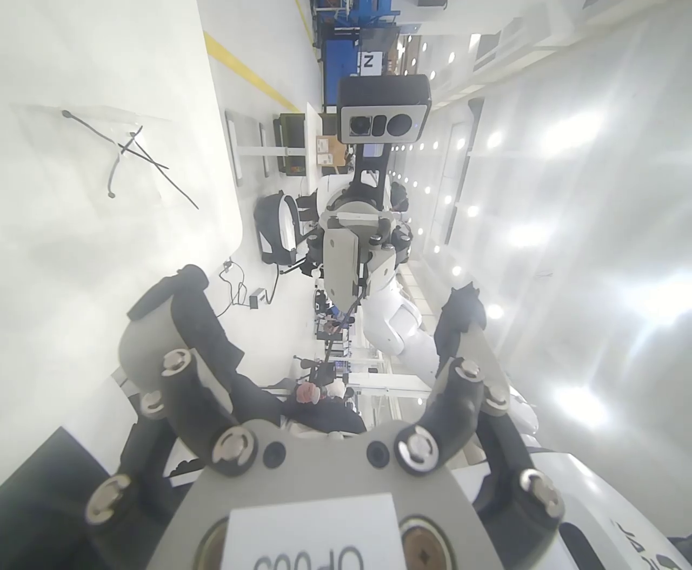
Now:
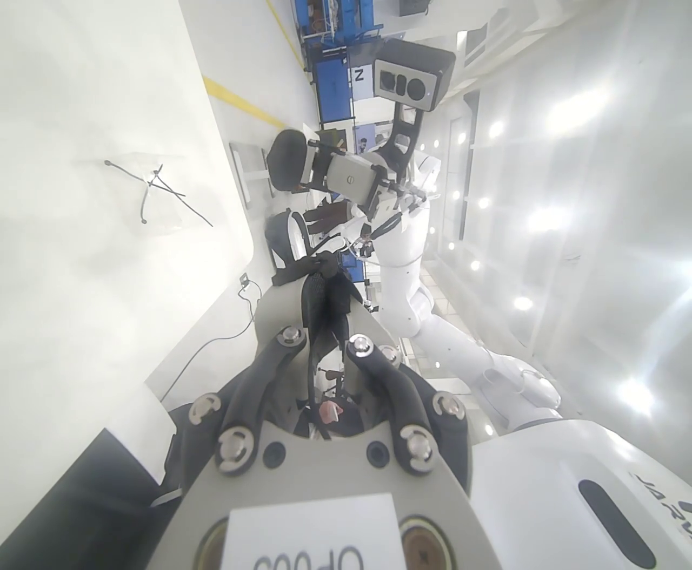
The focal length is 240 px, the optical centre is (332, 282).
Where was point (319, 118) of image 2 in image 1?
[323, 100]
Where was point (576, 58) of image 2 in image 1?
[578, 80]
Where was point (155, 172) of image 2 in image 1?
[132, 135]
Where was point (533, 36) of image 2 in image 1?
[543, 52]
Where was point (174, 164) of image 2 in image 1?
[157, 128]
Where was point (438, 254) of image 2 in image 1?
[422, 255]
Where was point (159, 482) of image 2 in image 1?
[111, 474]
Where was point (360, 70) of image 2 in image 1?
[370, 56]
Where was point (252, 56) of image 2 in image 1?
[258, 18]
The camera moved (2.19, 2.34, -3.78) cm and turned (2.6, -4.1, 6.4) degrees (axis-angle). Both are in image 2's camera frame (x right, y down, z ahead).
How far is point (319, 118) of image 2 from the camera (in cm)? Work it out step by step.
Match in image 1: (323, 100)
Lens distortion: small
With the camera's turn undone = (323, 100) rotated by (-2.6, 4.1, -6.4) degrees = (321, 118)
Disparity in x = 321 - 319 = 2 px, too small to triangulate
Depth ≈ 509.3 cm
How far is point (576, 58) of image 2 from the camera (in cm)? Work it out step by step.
Match in image 1: (578, 80)
Lens distortion: small
With the camera's turn undone = (578, 80) rotated by (-2.6, 4.1, -6.4) degrees = (579, 56)
Disparity in x = 579 - 576 = 3 px, too small to triangulate
Depth ≈ 338.9 cm
